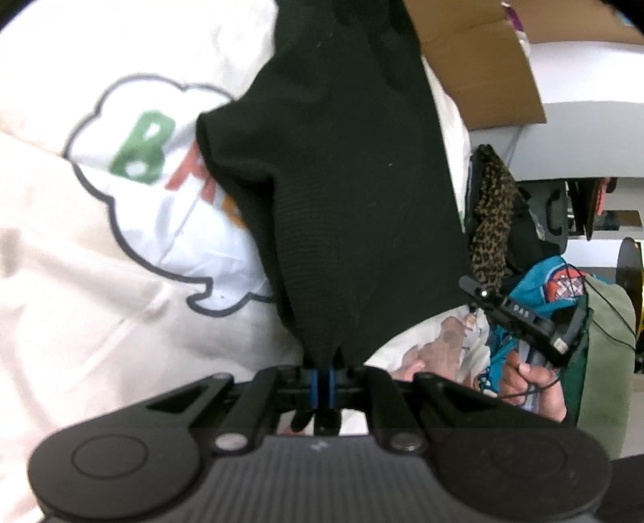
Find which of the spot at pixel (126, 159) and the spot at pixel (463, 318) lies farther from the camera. The spot at pixel (463, 318)
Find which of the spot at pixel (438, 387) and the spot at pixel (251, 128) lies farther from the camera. The spot at pixel (251, 128)
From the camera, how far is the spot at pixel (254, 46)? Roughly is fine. 170 mm
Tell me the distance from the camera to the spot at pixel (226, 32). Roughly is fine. 148 mm
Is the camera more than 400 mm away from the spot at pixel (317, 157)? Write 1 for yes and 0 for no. 0
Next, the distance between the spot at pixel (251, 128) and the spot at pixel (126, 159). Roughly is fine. 75 mm
